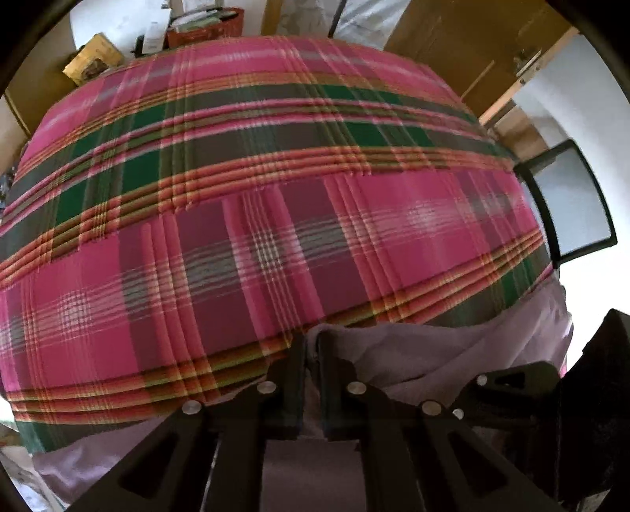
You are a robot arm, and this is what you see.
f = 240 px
Q: When you look at this photo, can you tell me which of the two, the spot at (342, 294) or the spot at (357, 425), is positioned farther away from the camera that took it?
A: The spot at (342, 294)
Q: Along the viewing direction, how far away is the spot at (290, 115)? No need to be exact. Write numbers in words.
A: Nineteen centimetres
Q: What's the distance to the spot at (283, 381) from the camera position? No need to be exact. Write numbers in words.
A: Nine centimetres
